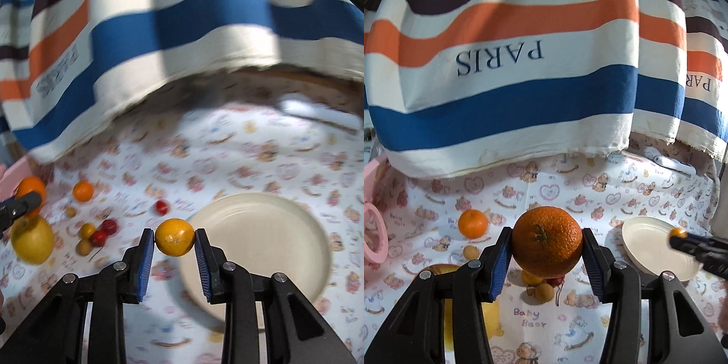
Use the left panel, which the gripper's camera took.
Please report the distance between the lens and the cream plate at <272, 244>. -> 18.9 cm
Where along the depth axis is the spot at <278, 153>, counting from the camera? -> 21.9 cm
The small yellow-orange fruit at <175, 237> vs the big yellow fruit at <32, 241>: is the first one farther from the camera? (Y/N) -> N
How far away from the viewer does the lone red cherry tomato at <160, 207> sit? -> 26.7 cm
